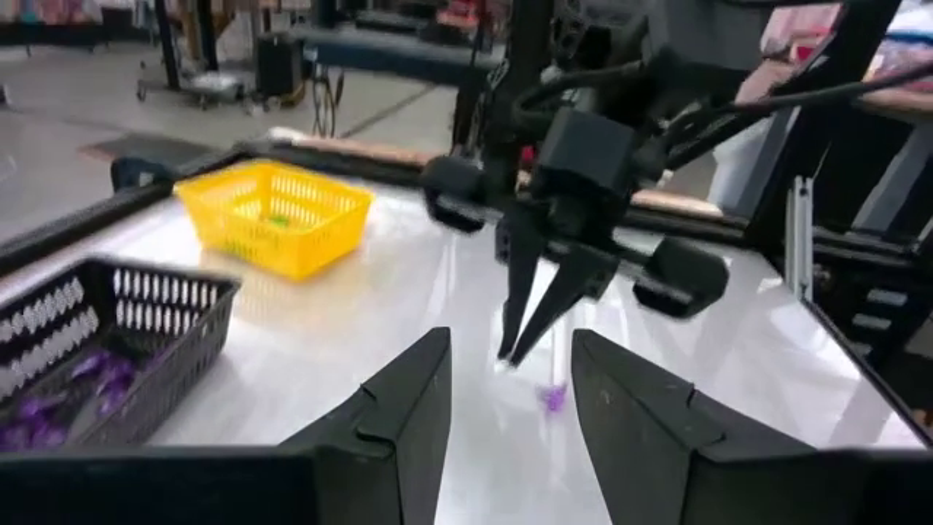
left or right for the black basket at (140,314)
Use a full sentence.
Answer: The side of the gripper that the black basket is on is the left.
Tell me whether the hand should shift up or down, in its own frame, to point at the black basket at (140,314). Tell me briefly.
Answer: It's down in the gripper's frame.
